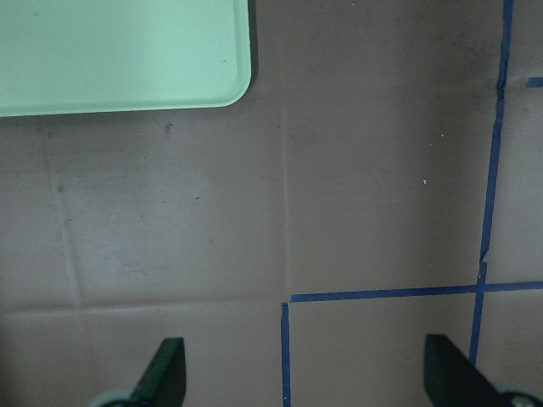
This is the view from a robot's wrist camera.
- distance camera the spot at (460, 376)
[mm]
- The spot at (460, 376) sits about 118 mm away.
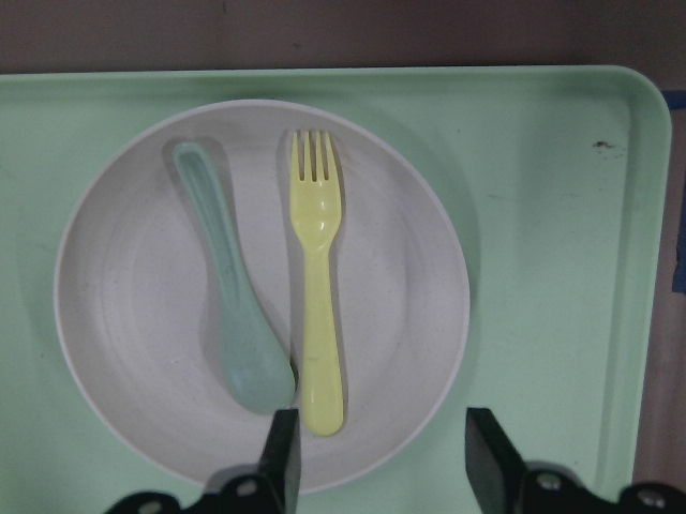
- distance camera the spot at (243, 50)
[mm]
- The spot at (243, 50) sits about 237 mm away.
